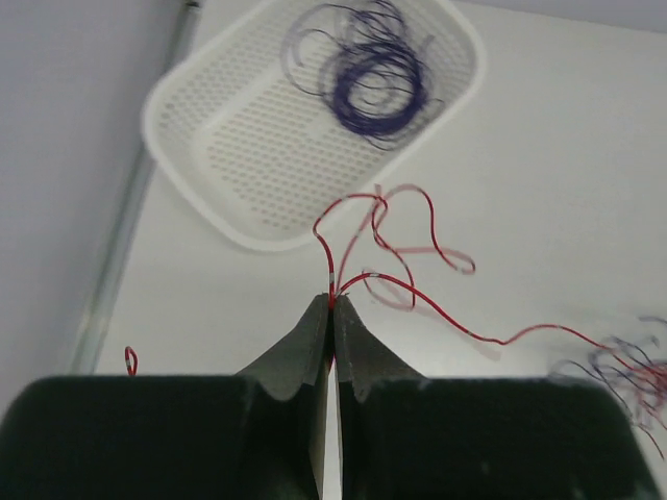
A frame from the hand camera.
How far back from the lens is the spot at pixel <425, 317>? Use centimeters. ~46.5 centimeters
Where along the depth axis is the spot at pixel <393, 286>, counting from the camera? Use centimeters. ~47.3 centimeters
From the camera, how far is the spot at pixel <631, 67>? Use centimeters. ~52.9 centimeters
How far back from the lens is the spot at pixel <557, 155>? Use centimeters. ~50.3 centimeters
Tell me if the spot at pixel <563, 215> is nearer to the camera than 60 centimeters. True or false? True
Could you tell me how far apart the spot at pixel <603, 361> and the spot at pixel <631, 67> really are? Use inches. ~15.6 inches
